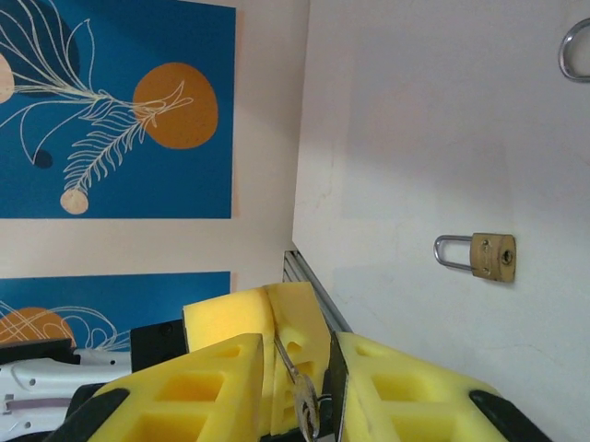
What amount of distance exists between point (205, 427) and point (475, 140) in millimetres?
264

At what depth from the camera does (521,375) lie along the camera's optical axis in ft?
0.721

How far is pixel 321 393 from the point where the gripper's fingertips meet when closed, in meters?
0.051

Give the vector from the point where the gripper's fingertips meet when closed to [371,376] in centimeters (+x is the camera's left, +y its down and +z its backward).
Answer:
(-1.4, -0.4, 2.4)

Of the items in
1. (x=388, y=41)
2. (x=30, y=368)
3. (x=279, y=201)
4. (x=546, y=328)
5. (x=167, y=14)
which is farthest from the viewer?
(x=279, y=201)

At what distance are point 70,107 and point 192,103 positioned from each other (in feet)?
0.719

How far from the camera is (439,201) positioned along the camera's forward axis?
0.296 m

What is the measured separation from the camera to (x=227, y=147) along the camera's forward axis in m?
0.740

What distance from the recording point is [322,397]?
0.448 ft

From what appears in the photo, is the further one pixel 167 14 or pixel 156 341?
pixel 167 14

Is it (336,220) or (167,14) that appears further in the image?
(167,14)

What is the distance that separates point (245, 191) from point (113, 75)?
12.90 inches

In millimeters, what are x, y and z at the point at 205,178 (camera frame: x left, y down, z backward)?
(182, -88, -748)

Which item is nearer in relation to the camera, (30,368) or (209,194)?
(30,368)

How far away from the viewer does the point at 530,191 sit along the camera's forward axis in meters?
0.213

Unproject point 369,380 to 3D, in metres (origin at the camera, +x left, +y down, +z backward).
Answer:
(-0.014, 0.030, -0.067)

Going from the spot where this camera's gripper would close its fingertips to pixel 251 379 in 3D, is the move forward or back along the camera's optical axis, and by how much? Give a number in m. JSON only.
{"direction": "back", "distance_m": 0.020}

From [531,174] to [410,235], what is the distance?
13.4 cm

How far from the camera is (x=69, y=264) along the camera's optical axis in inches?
29.20

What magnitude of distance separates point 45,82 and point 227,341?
0.756 meters

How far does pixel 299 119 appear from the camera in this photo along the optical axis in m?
0.751

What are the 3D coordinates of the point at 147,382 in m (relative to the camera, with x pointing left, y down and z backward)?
(0.027, 0.030, -0.066)

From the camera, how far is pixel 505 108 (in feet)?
0.758

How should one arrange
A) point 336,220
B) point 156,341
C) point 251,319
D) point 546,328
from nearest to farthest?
point 251,319
point 156,341
point 546,328
point 336,220

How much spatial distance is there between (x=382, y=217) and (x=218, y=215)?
463mm

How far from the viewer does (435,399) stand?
0.206ft

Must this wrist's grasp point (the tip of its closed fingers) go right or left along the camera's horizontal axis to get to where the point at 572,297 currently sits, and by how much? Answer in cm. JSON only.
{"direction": "right", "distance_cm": 14.6}
